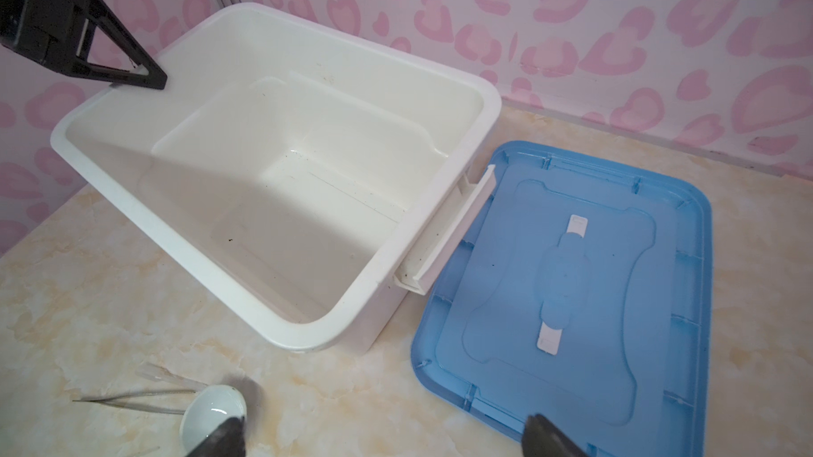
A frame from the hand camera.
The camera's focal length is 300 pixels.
From the fingertips, the distance to the flat blue lid comes to twenty-nine centimetres.
Measured sideways from the fingers, the position of the round white dish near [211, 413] is seventeen centimetres left.
The remaining forward travel before the fingers are even with the round white dish is fifteen centimetres.
